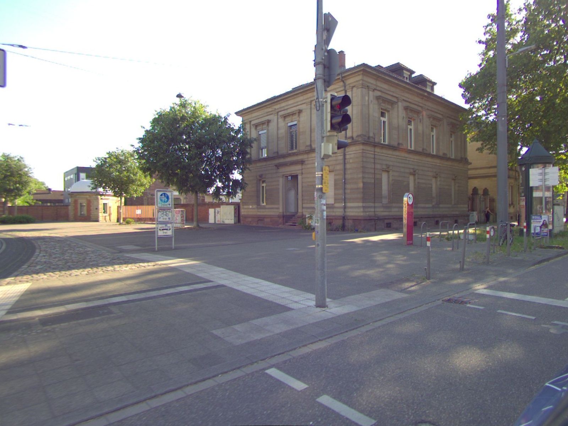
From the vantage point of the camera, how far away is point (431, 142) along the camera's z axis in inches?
1082

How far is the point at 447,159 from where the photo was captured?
29.0 meters

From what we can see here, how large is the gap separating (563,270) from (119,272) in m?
10.8

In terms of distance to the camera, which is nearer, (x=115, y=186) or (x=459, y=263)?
(x=459, y=263)

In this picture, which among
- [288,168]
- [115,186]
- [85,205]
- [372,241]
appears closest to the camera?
[372,241]

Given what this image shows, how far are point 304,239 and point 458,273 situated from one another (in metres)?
8.67

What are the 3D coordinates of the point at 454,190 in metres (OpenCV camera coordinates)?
(14.66, -1.86, 30.69)

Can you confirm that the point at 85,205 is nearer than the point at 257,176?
No

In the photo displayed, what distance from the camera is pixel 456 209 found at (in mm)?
30125

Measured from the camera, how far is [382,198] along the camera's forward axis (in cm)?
2284

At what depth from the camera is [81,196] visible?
41.8m

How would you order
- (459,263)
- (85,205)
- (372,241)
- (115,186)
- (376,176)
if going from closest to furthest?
(459,263) < (372,241) < (376,176) < (115,186) < (85,205)

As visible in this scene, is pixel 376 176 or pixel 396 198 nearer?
pixel 376 176

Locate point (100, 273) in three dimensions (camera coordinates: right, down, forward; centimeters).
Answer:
(-409, 129, 776)

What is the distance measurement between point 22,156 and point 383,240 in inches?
1589

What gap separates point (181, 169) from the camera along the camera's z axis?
22.7 metres

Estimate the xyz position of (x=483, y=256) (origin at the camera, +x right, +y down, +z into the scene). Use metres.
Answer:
(6.16, 1.28, 11.11)

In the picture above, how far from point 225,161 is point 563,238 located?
1880 centimetres

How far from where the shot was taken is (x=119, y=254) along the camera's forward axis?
12.0 metres

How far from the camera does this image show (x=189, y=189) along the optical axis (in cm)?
2499

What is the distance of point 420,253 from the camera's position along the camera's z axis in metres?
11.7

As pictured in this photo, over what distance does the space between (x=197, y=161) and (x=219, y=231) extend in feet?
15.7

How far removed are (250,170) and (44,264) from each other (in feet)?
70.4
